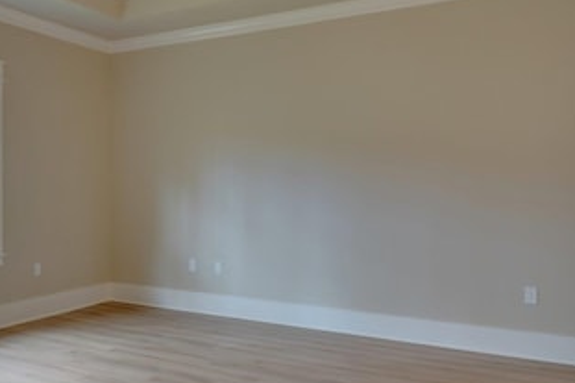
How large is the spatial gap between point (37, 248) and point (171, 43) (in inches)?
94.1

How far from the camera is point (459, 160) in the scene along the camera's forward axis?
4642 millimetres

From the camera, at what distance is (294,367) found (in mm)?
3961

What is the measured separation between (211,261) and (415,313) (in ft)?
6.02

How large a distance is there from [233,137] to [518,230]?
94.8 inches

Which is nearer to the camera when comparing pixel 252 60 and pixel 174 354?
pixel 174 354

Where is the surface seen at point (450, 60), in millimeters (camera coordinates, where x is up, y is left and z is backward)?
(998, -1184, -4656)

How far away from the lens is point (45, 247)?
506 cm

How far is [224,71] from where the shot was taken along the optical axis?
537cm

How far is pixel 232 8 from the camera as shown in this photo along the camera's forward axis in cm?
481

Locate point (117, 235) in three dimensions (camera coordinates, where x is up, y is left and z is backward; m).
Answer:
(-0.47, 1.82, -5.86)

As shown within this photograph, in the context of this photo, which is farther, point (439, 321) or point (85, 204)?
point (85, 204)

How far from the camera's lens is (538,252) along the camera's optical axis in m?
4.46

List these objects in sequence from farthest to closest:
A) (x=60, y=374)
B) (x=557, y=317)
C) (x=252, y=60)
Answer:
(x=252, y=60) → (x=557, y=317) → (x=60, y=374)

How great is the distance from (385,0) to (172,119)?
87.3 inches

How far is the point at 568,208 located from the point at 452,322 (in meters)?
1.14

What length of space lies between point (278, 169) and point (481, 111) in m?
1.65

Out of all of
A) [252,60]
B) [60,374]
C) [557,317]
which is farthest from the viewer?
[252,60]

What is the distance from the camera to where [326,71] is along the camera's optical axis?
5.01 meters

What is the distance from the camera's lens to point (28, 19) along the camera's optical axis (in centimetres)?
474

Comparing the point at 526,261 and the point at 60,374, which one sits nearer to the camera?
the point at 60,374

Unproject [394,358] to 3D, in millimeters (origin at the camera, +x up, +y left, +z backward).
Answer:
(-1178, -719, -4302)

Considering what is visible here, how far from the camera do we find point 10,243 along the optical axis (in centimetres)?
468
